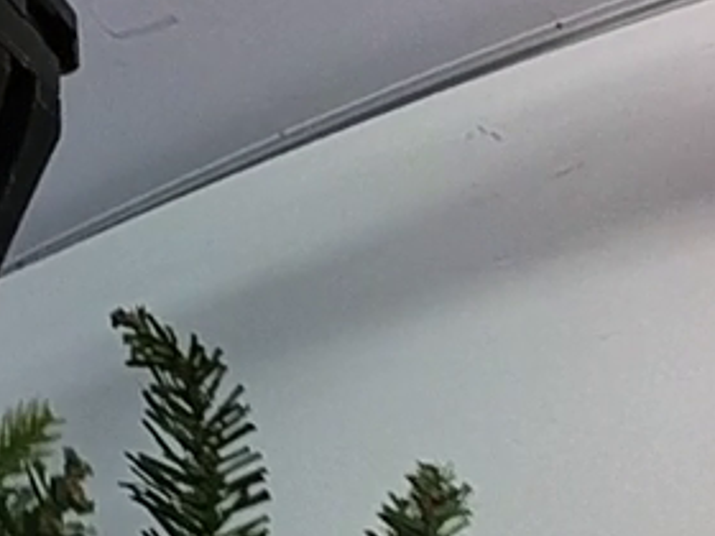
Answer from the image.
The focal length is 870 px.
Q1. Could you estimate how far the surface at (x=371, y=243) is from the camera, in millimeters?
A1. 494 millimeters

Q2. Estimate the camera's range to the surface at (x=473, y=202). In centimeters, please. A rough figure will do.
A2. 48 centimeters

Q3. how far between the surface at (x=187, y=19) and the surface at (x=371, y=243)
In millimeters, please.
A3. 182 millimeters

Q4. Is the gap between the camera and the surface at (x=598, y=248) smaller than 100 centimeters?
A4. yes

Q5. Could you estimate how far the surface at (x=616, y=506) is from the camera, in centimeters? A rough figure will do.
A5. 35 centimeters

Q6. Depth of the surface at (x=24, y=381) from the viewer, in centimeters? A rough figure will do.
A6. 57 centimeters

